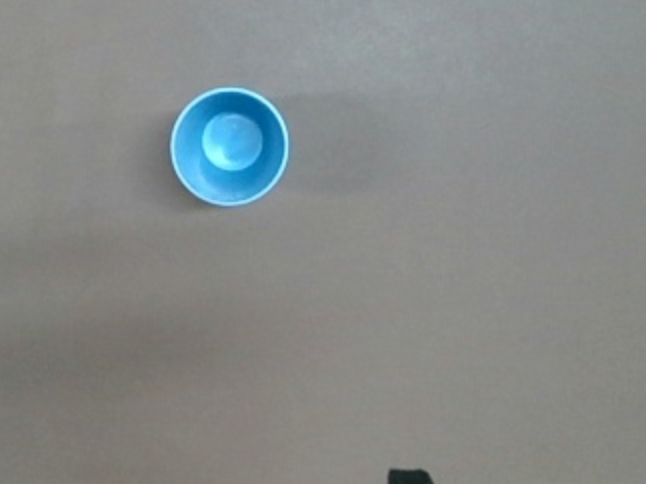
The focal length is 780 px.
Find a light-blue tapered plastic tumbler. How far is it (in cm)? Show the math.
Position in the image: (231, 141)
Endpoints: (171, 147), (287, 147)
Span in the image = 287 - 171 = 116 px
True span ≈ 8.9 cm
Depth = focal length · true span / span in the image = 780 · 8.9 / 116 = 59.8 cm
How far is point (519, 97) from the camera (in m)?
0.60
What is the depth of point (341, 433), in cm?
64.7
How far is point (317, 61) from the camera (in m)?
0.61
